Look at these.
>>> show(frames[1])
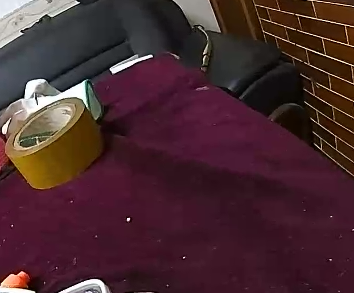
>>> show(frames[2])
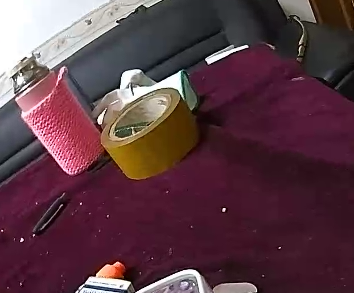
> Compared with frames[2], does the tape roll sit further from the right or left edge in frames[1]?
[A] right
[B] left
A
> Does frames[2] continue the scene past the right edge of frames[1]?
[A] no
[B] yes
A
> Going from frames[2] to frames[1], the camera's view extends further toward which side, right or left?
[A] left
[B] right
B
